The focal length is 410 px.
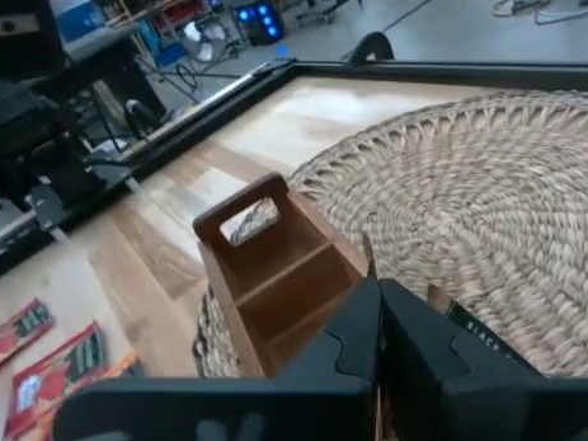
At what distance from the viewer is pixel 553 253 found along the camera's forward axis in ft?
0.714

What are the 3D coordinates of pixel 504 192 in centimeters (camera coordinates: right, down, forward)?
(14.5, -1.9, 27.0)

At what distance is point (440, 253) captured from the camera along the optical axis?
25.4cm

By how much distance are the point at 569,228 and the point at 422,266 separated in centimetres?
8.9

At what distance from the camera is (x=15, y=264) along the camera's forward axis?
0.538m

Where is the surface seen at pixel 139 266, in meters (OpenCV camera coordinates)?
(-0.149, 0.044, 0.416)

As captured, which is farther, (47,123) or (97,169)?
(97,169)

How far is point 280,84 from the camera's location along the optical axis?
0.662m

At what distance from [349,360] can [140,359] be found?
28.5cm

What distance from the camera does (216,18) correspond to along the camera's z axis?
4779mm

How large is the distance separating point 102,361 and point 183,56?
5.038 meters

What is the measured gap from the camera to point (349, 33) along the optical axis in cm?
368.4

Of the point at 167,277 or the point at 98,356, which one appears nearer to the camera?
the point at 98,356

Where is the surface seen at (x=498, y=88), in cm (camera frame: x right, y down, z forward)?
(20.2, -13.1, 38.7)

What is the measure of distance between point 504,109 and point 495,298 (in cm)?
21.1

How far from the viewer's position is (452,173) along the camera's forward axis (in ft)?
1.018

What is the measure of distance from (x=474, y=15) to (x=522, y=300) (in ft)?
11.112

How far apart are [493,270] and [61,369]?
32.3 centimetres

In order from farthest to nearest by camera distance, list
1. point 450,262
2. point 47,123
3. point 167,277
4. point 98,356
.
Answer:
point 47,123
point 167,277
point 98,356
point 450,262

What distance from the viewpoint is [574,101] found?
316 mm

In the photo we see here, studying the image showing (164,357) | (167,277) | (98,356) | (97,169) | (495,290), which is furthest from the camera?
(97,169)

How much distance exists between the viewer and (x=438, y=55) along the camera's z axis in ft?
8.692

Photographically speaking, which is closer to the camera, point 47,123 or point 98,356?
point 98,356
